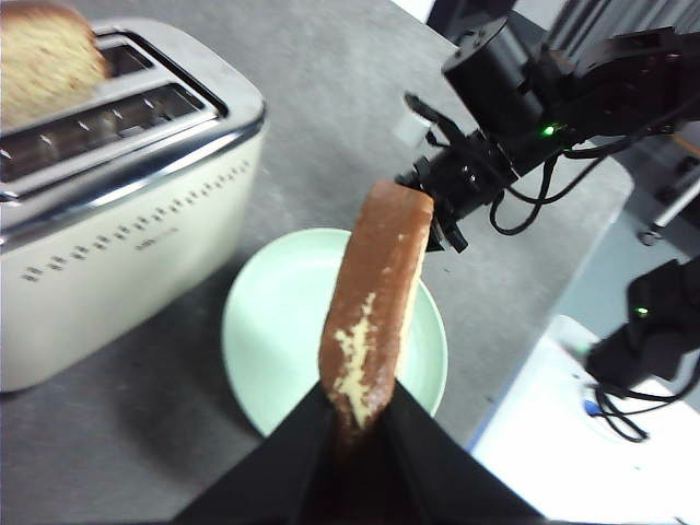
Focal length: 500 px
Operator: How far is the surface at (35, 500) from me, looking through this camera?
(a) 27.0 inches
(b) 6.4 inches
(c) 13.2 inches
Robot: (c)
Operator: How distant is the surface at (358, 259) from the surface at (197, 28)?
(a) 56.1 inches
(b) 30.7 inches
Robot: (b)
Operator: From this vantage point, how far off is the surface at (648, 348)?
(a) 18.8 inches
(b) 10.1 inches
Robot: (a)
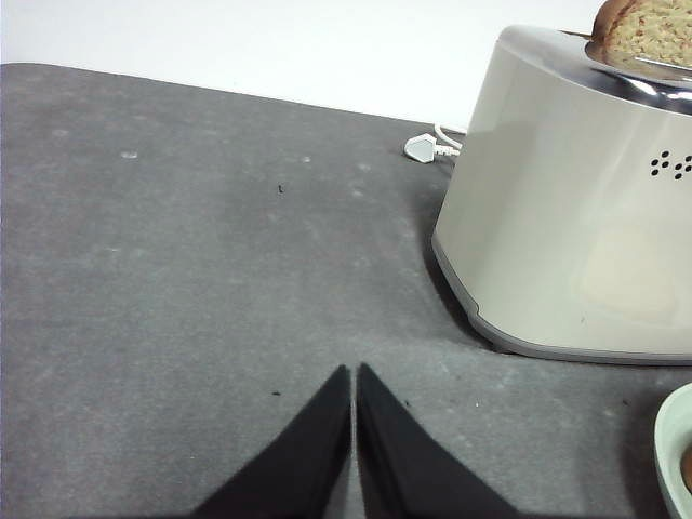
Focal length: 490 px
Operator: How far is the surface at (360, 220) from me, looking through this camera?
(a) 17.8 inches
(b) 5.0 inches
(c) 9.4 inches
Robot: (a)
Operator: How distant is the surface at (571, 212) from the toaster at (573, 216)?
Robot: 0.1 inches
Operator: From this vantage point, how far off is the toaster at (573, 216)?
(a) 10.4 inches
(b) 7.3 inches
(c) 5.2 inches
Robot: (a)
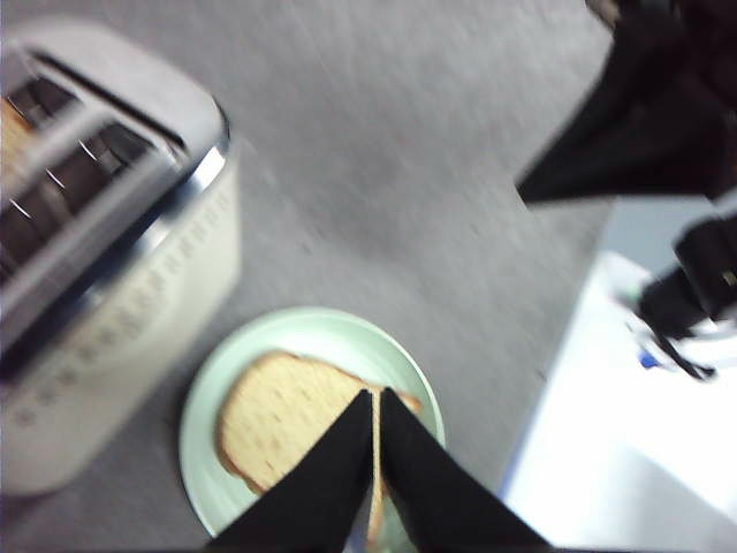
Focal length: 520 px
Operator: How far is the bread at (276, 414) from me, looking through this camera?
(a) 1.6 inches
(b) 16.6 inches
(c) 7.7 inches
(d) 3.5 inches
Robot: (b)
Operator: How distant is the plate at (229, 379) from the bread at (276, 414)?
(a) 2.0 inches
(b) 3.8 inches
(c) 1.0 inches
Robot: (a)
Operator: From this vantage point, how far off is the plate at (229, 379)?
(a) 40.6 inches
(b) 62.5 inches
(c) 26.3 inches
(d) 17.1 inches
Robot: (d)
